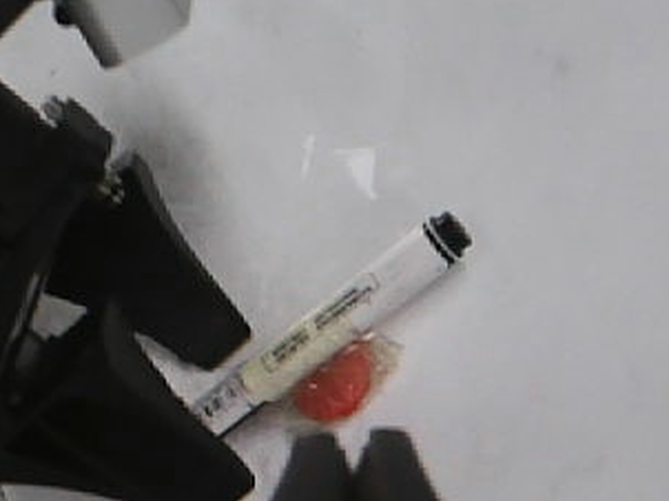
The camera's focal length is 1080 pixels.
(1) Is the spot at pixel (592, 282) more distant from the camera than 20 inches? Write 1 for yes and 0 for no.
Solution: 0
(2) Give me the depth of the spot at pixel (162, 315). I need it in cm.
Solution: ~35.2 centimeters
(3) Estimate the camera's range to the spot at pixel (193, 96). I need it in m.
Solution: ~0.406 meters
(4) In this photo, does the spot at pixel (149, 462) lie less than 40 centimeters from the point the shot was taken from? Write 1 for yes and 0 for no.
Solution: 1
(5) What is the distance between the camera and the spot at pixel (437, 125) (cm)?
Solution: ~35.2 centimeters
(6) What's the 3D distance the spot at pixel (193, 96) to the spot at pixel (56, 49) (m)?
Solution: ~0.079 meters
